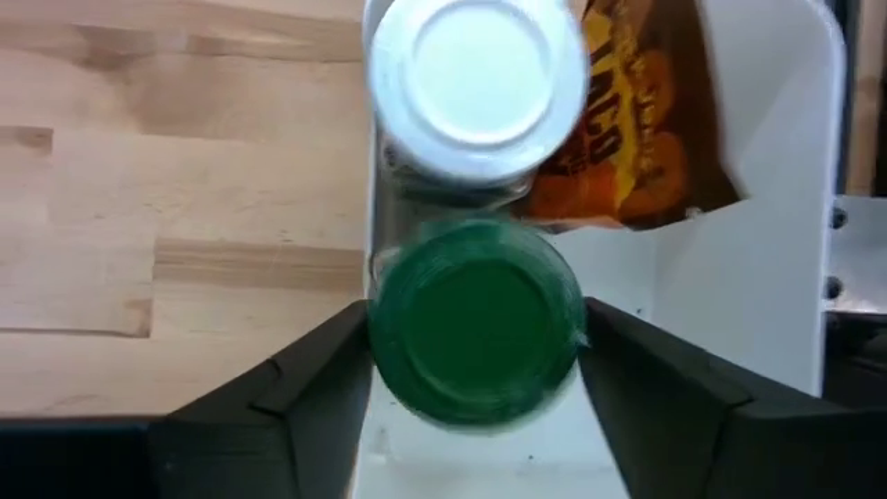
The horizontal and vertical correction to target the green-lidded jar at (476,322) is 0.004 m left and 0.010 m up.
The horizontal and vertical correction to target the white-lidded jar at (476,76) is 0.004 m left and 0.056 m up.
